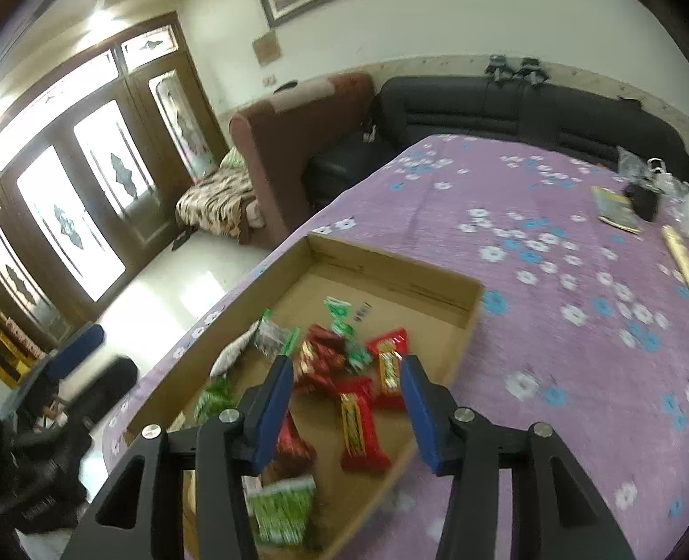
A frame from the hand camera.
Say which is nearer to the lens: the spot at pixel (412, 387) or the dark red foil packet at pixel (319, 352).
The spot at pixel (412, 387) is the nearer one.
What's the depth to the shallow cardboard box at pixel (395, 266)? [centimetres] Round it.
25cm from the camera.
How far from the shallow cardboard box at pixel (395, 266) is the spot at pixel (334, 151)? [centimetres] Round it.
~125cm
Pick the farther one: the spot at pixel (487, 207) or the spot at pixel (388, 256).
Probably the spot at pixel (487, 207).
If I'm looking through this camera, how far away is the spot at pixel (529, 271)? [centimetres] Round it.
Roughly 24cm from the viewpoint.
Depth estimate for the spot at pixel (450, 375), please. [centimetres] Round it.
Depth: 16cm.
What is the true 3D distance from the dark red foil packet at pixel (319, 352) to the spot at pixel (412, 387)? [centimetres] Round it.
About 11cm apart.
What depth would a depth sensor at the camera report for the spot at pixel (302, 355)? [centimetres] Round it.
Depth: 20cm.
